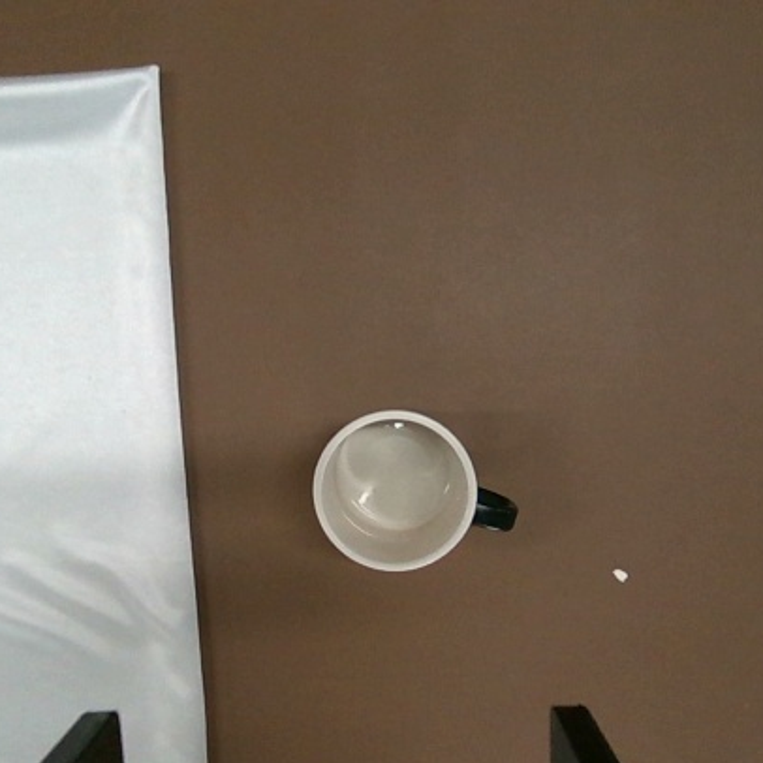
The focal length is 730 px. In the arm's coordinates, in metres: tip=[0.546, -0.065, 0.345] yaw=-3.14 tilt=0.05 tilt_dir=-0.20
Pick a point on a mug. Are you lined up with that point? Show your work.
Mug: pixel (401, 497)
Where the gripper would land: (388, 487)
Gap right in the picture ≈ 0.008 m
Gap up in the picture ≈ -0.007 m
Picture right, in the arm's axes = (cos(yaw), sin(yaw)) = (cos(-3.14), sin(-3.14)) = (-1.000, -0.002)
Picture up, in the arm's axes = (-sin(yaw), cos(yaw)) = (0.002, -1.000)
Move = gap right × picture right + gap up × picture up = 0.008 × (-1.000, -0.002) + (-0.007) × (0.002, -1.000) = (-0.008, 0.007) m
Goal = tip + move = (0.546, -0.065) + (-0.008, 0.007) = (0.538, -0.058) m
Length of the move = √((-0.008)² + 0.007²) = 0.011 m
Lined up (within 0.02 m)? 0.011 < 0.02, so yes
